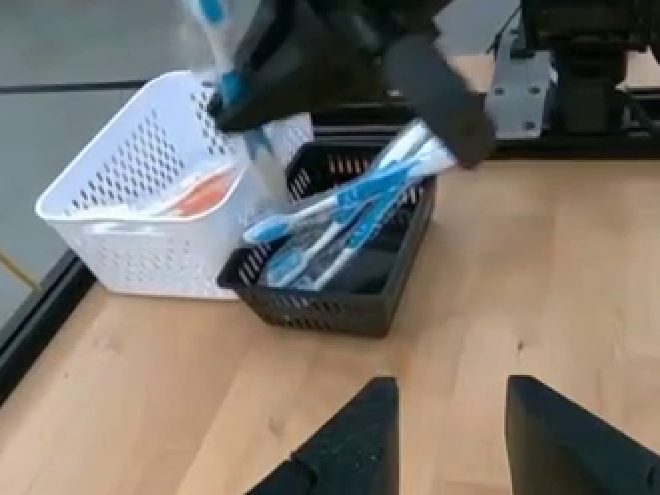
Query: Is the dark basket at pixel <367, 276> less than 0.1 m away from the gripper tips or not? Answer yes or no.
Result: no
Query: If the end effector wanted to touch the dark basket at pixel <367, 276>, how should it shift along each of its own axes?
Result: left 0.025 m, then down 0.092 m, then forward 0.327 m
